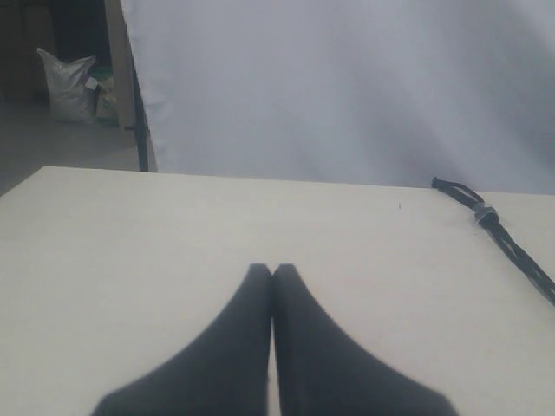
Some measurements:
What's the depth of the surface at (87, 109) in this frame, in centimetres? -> 299.2 centimetres
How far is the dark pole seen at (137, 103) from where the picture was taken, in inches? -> 30.8 inches
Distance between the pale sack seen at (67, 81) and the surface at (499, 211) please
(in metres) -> 2.955 metres
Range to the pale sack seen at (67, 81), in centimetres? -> 291.2 centimetres
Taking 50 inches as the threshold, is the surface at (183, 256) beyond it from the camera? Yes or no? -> no
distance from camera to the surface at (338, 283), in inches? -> 18.9 inches
